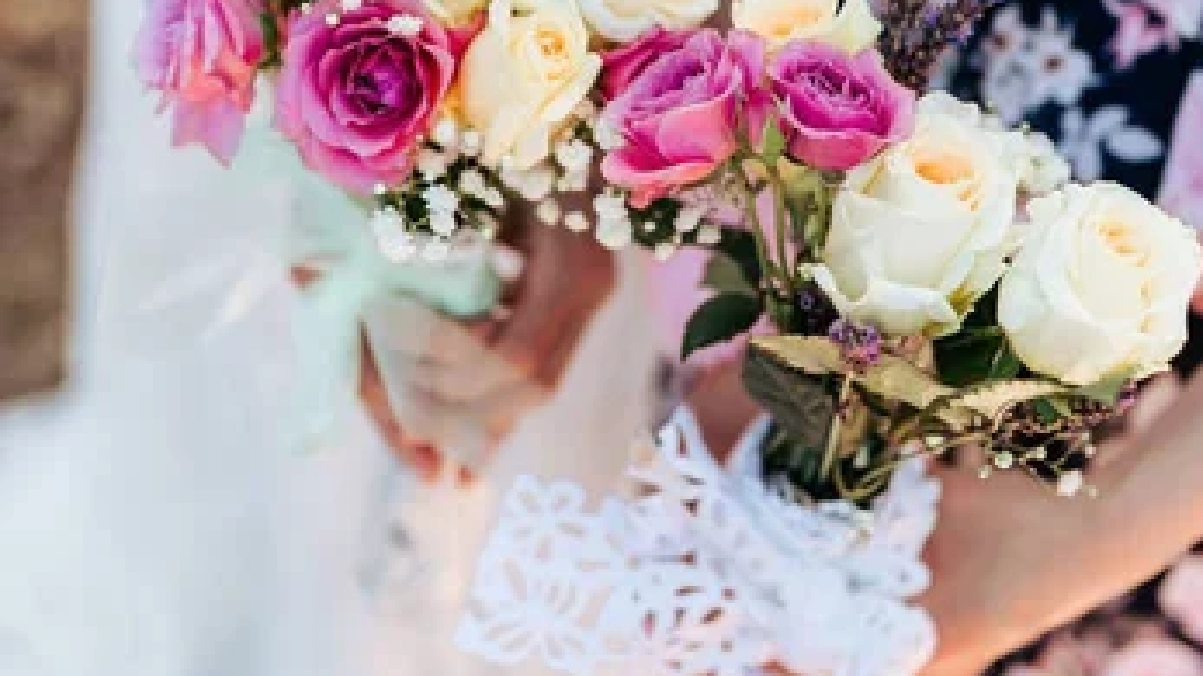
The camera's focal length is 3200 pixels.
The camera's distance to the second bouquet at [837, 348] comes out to 3.4 feet.
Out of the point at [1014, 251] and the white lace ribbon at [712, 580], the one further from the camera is the white lace ribbon at [712, 580].
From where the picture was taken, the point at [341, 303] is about 4.3 feet away.
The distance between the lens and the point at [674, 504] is 4.0 feet.
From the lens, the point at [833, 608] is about 4.0 feet away.
